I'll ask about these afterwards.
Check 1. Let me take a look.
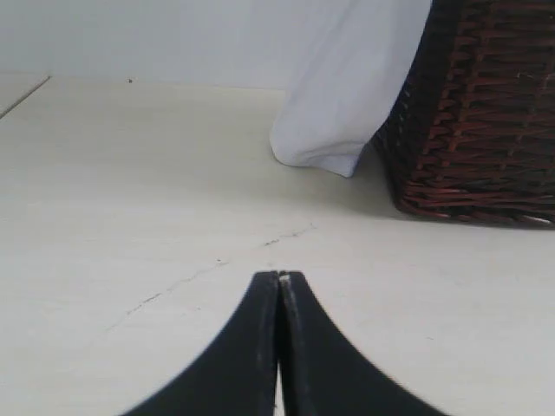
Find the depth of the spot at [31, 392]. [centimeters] 26.9cm
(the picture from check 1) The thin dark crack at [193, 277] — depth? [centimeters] 35.0cm
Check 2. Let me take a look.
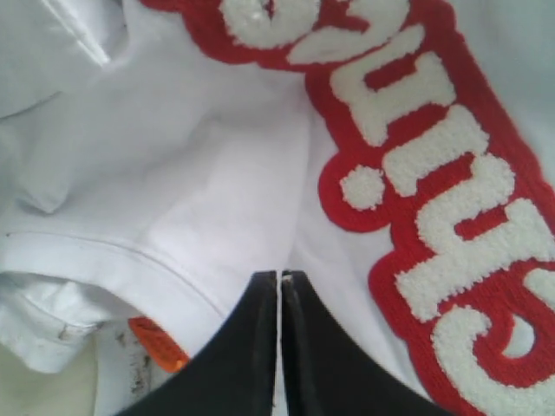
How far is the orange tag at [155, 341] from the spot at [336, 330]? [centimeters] 14.2cm
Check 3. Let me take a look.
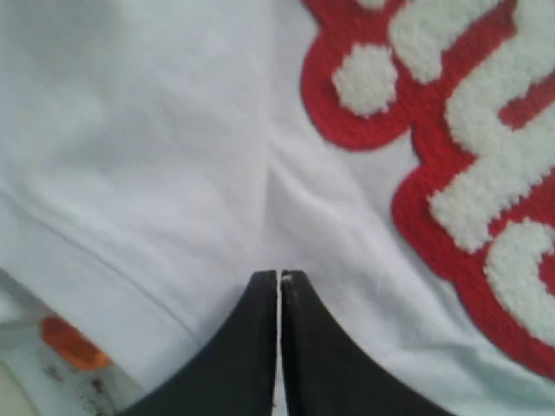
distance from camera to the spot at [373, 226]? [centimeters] 14.4cm
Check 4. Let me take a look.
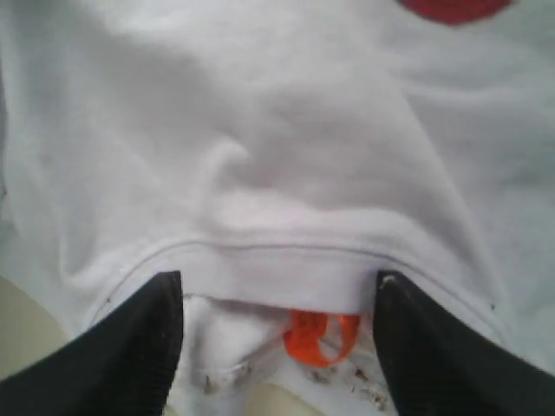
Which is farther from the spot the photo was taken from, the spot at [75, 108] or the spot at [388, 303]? the spot at [75, 108]
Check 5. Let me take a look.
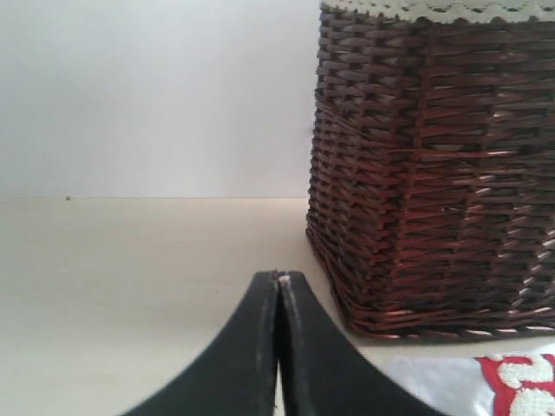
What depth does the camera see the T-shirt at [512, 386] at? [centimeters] 33.0cm
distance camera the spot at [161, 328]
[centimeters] 42.9cm
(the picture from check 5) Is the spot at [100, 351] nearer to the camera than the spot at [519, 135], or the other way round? the spot at [519, 135]
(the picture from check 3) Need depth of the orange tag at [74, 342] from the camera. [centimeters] 15.0cm
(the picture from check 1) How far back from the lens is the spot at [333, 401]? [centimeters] 6.1cm
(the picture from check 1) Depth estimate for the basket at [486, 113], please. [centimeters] 35.0cm
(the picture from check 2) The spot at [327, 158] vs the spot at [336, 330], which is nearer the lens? the spot at [336, 330]
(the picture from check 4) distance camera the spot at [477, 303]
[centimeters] 12.6cm
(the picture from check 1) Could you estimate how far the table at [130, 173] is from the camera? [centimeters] 46.9cm
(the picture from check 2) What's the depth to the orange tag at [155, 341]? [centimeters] 20.1cm
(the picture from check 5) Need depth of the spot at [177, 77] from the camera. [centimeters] 60.4cm
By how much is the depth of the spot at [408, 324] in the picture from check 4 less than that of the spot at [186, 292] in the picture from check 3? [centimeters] 5.5cm
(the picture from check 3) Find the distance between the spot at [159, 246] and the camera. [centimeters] 14.6cm
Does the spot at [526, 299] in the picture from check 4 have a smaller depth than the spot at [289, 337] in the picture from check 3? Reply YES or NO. NO
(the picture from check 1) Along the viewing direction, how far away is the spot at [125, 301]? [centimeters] 32.9cm
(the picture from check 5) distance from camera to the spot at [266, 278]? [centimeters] 11.0cm
